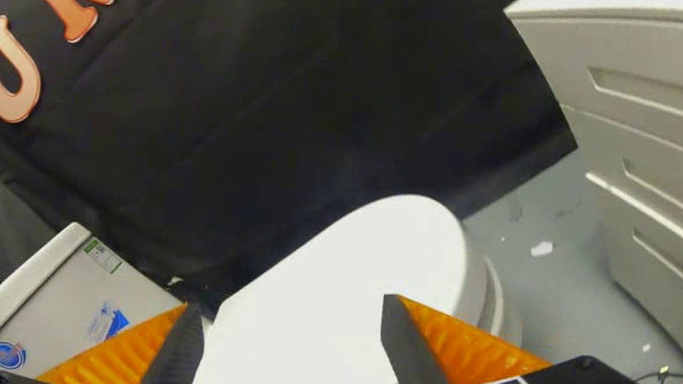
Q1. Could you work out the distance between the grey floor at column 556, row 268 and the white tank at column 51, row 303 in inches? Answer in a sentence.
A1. A string stretched from the grey floor at column 556, row 268 to the white tank at column 51, row 303 would measure 38.5 inches.

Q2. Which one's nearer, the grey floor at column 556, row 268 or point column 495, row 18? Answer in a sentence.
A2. Between the grey floor at column 556, row 268 and point column 495, row 18, the one closer to the camera is the grey floor at column 556, row 268.

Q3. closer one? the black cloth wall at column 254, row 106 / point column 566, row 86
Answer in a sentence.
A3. When the black cloth wall at column 254, row 106 and point column 566, row 86 are compared by distance to the camera, the closer is point column 566, row 86.

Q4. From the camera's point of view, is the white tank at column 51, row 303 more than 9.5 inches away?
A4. yes

